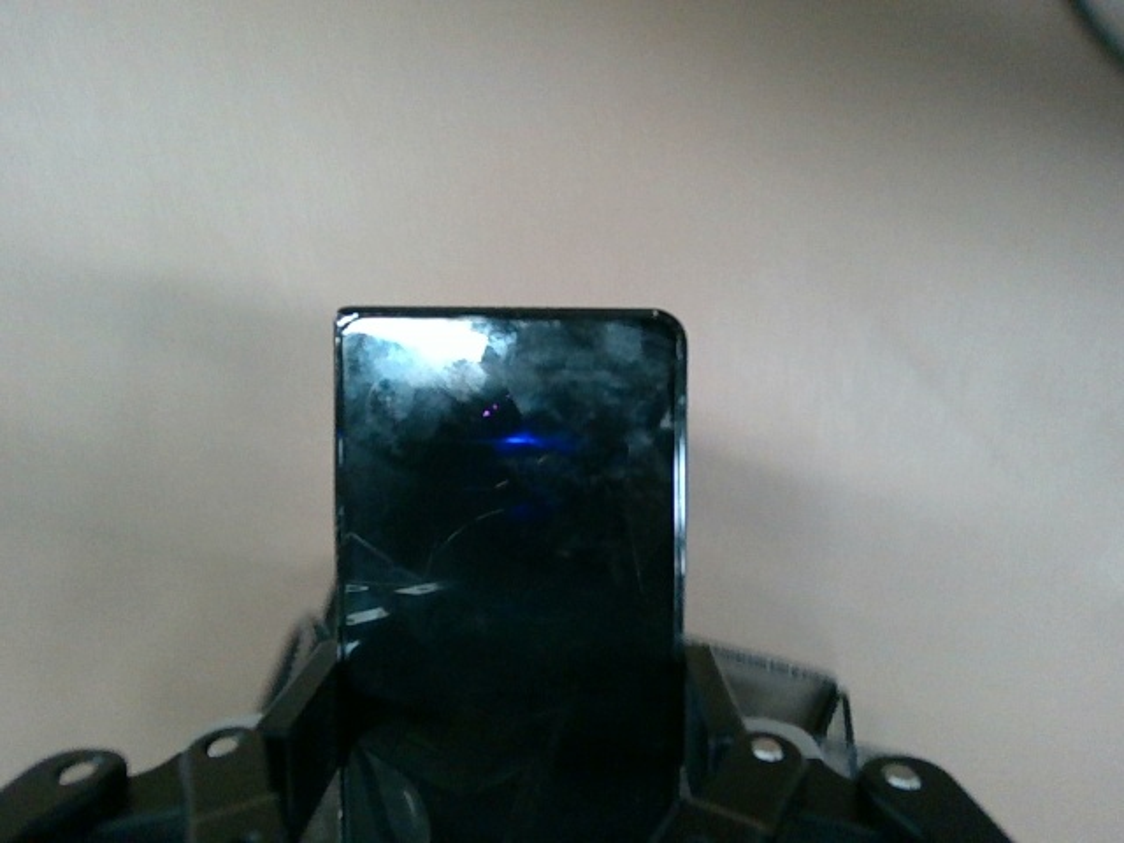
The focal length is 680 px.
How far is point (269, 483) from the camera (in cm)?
28.4
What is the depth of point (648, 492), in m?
0.140
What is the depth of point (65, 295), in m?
0.263
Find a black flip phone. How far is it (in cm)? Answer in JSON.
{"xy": [513, 439], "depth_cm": 13.9}
